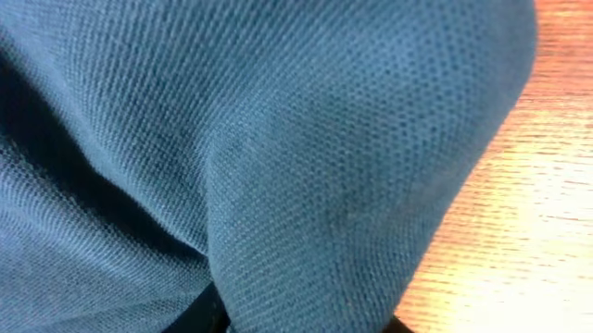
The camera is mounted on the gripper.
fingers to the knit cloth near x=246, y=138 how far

I'd put it at 4.6 centimeters.

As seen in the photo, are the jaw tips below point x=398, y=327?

No.

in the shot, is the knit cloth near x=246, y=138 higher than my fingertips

Yes.

